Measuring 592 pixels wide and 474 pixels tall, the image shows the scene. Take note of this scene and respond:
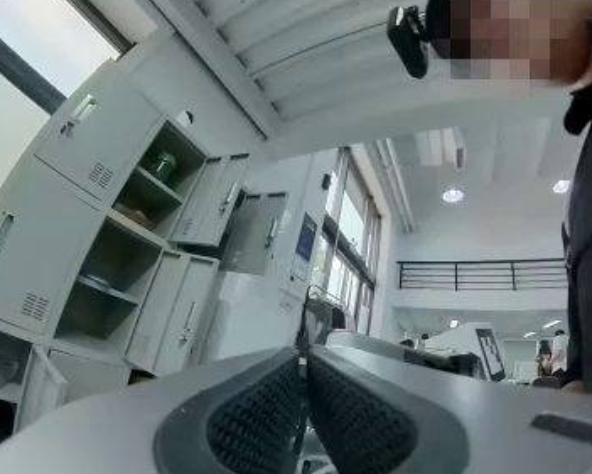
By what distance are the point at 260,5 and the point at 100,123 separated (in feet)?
4.333

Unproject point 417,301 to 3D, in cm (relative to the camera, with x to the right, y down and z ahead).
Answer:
(309.2, 165.8, 604.4)

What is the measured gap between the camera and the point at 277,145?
2.124 meters

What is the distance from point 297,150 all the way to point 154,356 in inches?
72.28

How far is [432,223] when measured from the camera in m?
6.164

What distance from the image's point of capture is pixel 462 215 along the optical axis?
5660 mm

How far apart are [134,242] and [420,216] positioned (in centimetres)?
661.9

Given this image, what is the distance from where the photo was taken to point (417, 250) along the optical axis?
6.242 m

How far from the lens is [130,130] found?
791 mm

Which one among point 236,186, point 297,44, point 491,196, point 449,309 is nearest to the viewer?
point 236,186

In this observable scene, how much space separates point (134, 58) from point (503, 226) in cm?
718.1

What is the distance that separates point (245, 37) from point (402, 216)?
5.867 metres

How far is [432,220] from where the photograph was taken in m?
6.103

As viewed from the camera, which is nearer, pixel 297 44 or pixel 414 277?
pixel 297 44

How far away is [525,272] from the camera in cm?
481.4

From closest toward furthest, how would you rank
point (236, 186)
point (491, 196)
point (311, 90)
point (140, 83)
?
point (236, 186) → point (140, 83) → point (311, 90) → point (491, 196)

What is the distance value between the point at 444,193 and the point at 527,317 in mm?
3729

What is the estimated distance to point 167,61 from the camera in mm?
1347

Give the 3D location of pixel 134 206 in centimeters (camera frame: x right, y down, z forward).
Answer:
(-75.3, -13.8, 107.6)

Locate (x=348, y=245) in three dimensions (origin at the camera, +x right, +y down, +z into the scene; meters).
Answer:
(0.866, 0.142, 4.170)

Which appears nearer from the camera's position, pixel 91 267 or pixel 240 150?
pixel 91 267

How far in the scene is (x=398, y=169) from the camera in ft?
16.664

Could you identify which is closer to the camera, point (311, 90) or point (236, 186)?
point (236, 186)
